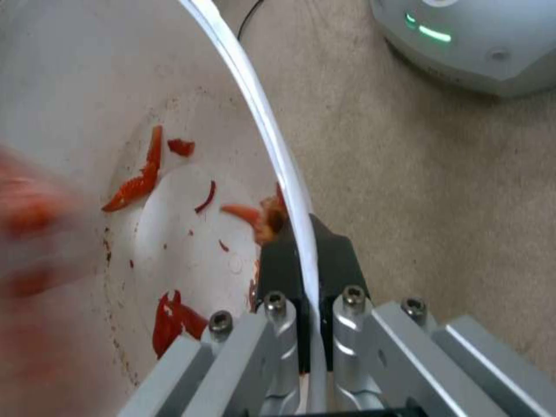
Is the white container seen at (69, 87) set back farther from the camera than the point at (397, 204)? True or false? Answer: False
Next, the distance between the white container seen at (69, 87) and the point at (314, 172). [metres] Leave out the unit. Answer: 0.651
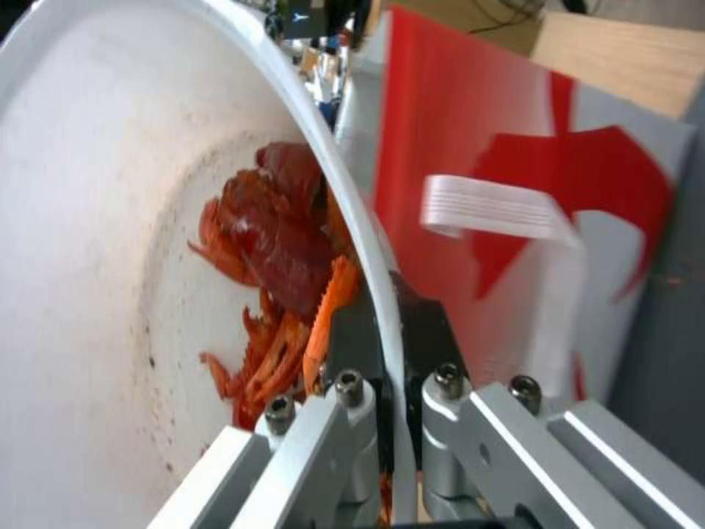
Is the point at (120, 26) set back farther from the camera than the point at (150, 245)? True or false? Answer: False
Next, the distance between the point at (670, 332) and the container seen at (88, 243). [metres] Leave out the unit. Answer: 0.473
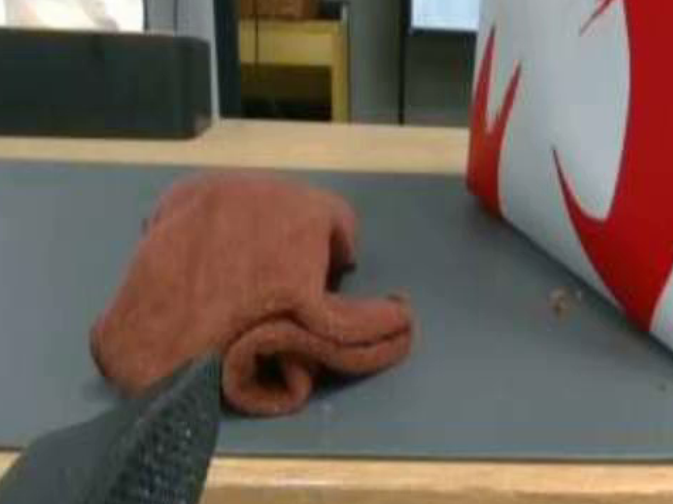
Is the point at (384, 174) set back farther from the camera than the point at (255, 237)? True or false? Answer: True
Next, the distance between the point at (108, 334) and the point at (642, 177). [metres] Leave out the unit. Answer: 0.232
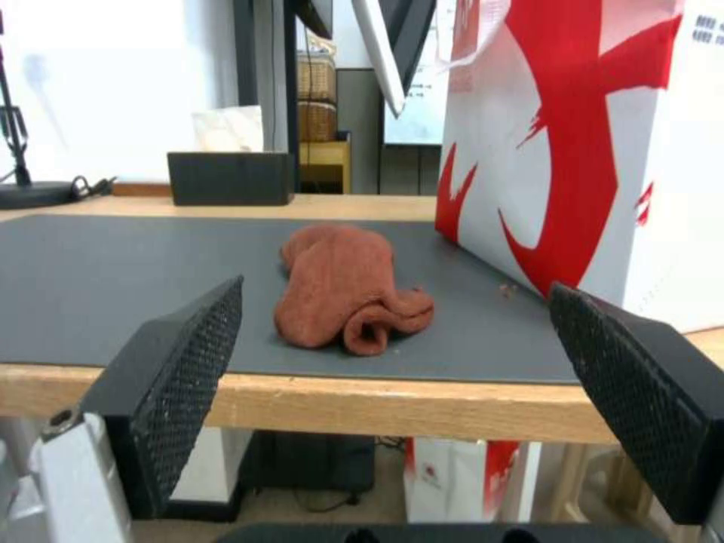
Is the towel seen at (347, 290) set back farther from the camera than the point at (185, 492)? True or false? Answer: False
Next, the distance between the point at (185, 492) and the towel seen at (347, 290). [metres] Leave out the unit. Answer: 1.092
